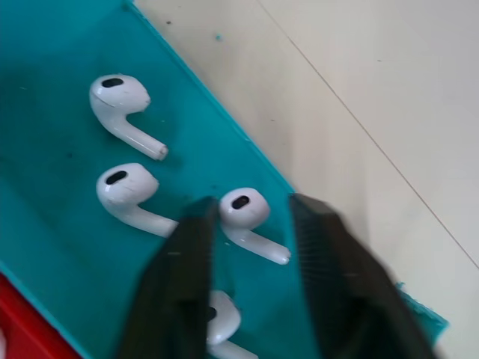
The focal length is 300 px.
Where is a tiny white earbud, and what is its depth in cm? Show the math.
Location: (127, 185)
Endpoints: (120, 220), (157, 182)
Apparent span = √((157 − 120)² + (220 − 182)²) = 53 px
Actual span ≈ 1.8 cm
Distance from the camera = focal length × actual span / apparent span = 300 × 1.8 / 53 = 10.2 cm
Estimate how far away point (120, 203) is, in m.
0.094
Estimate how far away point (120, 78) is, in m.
0.104
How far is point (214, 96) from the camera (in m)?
0.125
